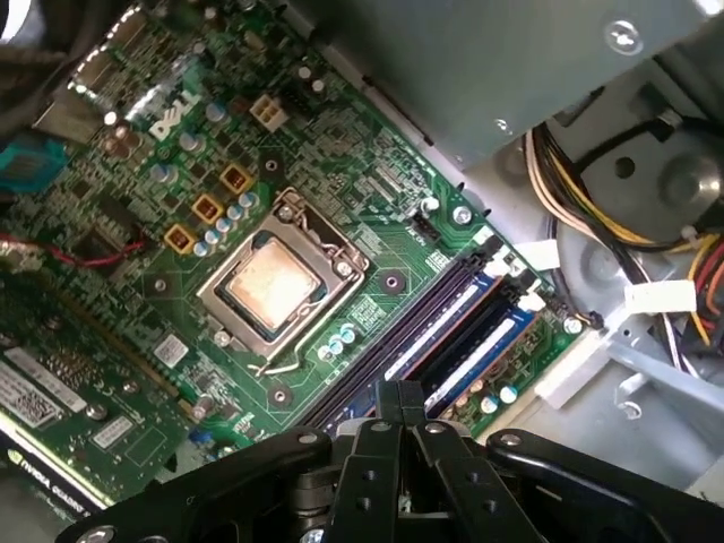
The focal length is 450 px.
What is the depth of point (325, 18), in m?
0.183
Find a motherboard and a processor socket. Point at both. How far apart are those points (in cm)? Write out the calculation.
Motherboard: pixel (275, 259), depth ≈ 19.9 cm
Processor socket: pixel (298, 266), depth ≈ 19.9 cm
Gap in the image plane ≈ 1.0 cm
Depth gap = 19.9 - 19.9 = 0.0 cm
Total distance = √(gap in the image plane² + depth gap²) = √(1.0² + 0.0²) = 1.0 cm
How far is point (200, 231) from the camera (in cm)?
20.1
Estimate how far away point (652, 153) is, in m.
0.208
